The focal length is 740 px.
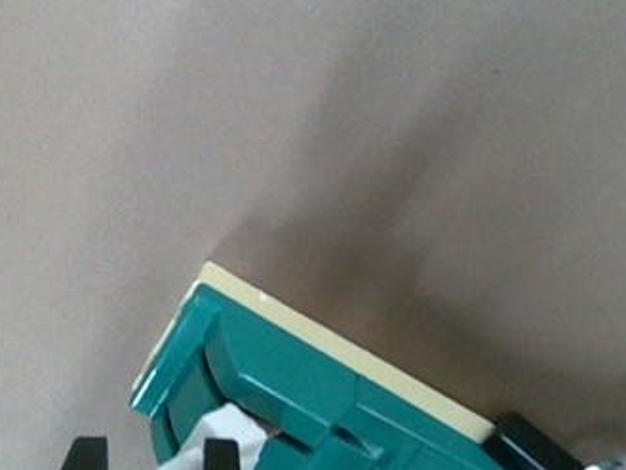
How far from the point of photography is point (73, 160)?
21.1cm

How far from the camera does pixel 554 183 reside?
209 millimetres

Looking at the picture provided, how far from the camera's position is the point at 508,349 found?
0.740 ft

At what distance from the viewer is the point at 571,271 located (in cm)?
21.7

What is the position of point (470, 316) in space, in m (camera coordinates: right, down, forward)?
(0.045, 0.024, 0.223)

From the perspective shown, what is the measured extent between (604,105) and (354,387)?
0.324 ft

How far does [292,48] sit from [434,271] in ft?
0.247

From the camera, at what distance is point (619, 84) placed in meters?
0.201

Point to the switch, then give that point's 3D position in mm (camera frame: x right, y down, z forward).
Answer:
(354,453), at (11, 58, 201)

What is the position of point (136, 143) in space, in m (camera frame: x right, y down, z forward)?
(-0.051, -0.027, 0.209)

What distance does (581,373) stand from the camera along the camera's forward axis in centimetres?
22.7

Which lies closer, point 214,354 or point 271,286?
point 214,354

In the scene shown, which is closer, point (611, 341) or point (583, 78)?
point (583, 78)

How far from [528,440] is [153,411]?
10.5 centimetres

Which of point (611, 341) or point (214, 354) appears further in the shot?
point (611, 341)

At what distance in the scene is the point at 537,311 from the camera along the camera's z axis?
0.726 feet

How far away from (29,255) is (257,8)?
103 millimetres

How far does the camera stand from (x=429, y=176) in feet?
0.688
